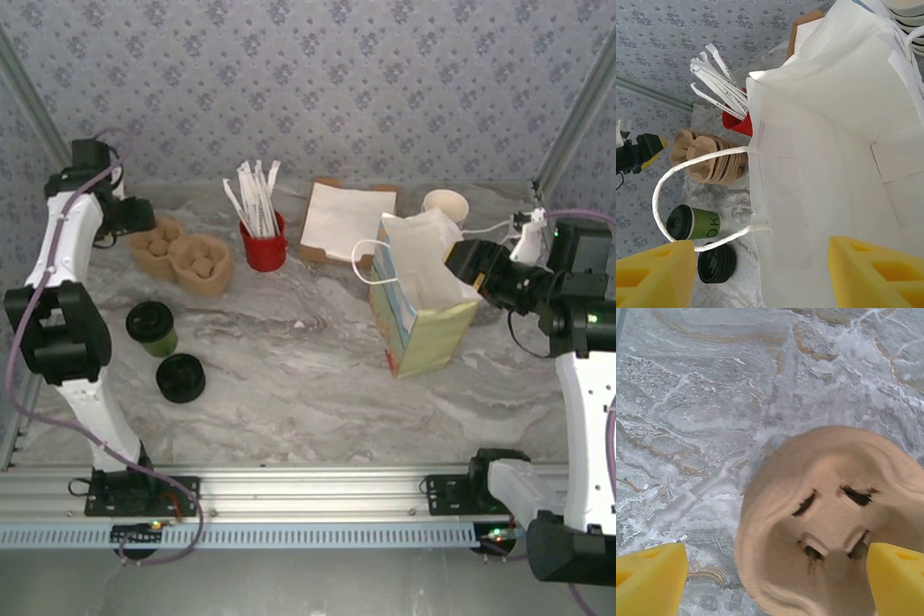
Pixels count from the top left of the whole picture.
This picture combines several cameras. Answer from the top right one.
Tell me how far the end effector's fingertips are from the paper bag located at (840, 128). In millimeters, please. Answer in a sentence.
The gap from the gripper tips to the paper bag located at (840, 128) is around 276 mm.
